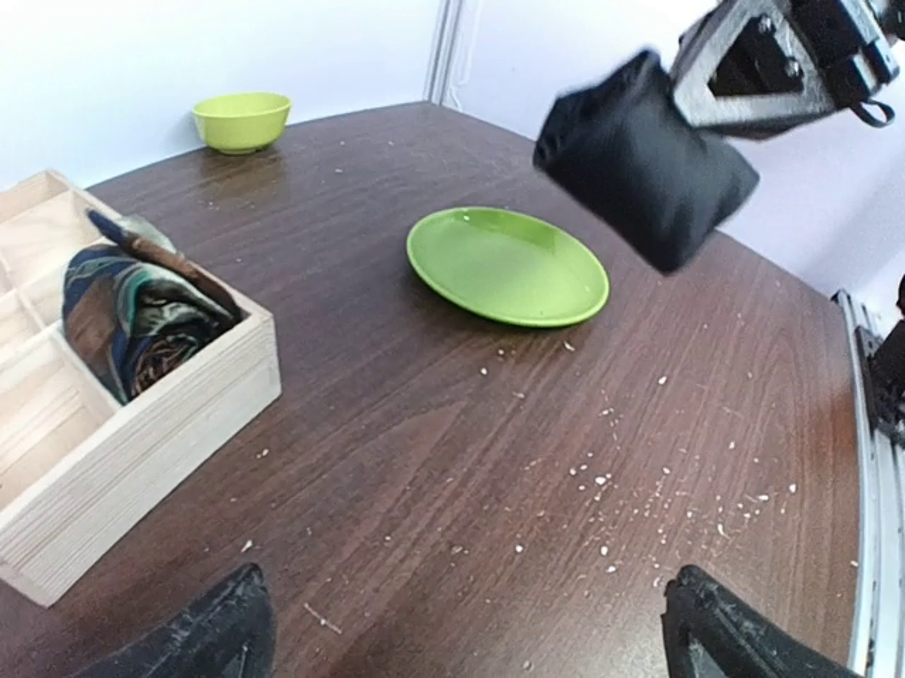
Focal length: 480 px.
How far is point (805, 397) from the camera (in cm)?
32.3
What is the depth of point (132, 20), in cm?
31.5
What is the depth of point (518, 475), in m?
0.228
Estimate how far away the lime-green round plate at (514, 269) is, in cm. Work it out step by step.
True size ≈ 14.7 cm
Edge pixels: (410, 234), (605, 299)
Size in the image = √((605 − 410)² + (299 − 234)²) = 206 px
Depth = focal length × true size ÷ size in the image = 480 × 14.7 ÷ 206 = 34.3 cm
